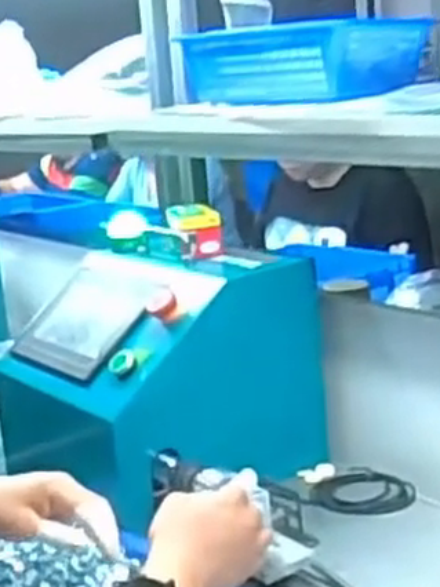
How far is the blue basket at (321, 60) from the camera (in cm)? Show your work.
Endpoints: (183, 67), (424, 50)
Physical span ≈ 31.3 cm
Apparent span = sqrt((424 - 183)^2 + (67 - 50)^2) = 242 px
Focal length ≈ 1010 px
Distance = focal length * physical span / apparent span = 1010 * 31.3 / 242 = 130.6 cm
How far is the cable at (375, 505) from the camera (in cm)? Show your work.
Endpoints: (309, 491), (416, 491)
Physical span ≈ 12.2 cm
Apparent span = 416 - 309 = 107 px
Distance = focal length * physical span / apparent span = 1010 * 12.2 / 107 = 115.2 cm
